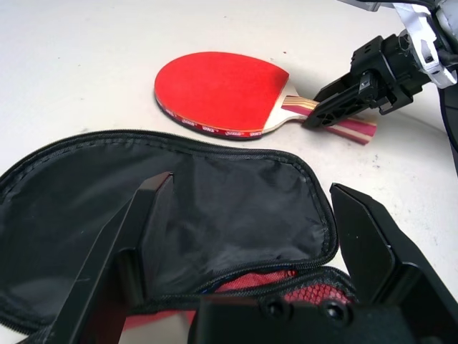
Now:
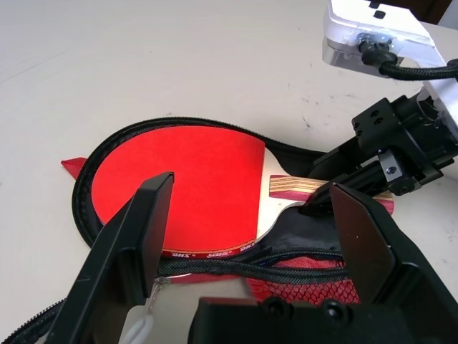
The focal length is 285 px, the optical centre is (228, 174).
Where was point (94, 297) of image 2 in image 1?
on the gripper
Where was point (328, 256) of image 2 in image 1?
[273, 269]
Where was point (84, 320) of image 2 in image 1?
on the gripper
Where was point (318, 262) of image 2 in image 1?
[264, 279]
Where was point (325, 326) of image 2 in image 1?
on the gripper
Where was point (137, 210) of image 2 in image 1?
on the gripper
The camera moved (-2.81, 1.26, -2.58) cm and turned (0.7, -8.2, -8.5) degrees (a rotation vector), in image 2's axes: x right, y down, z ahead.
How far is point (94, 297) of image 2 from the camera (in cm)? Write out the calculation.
In image 1: it moves with the camera, so can't triangulate
Estimated depth ≈ 6.4 cm
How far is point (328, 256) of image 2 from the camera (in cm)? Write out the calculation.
In image 1: (273, 269)
Lens distortion: small
Without the rotation = (273, 269) rotated by (-0.7, 8.2, 8.5) degrees = (301, 285)
Shift in y = 285 - 256 = 29 px
Pixels from centre = 285 - 174 = 111 px
Depth = (focal length * move down - pixels from centre * move ahead) / shift = (285 * 1.26 - 111 * (-2.58)) / 29 = (359.1 - (-286.38)) / 29 = 645.48 / 29 = 22.3 cm
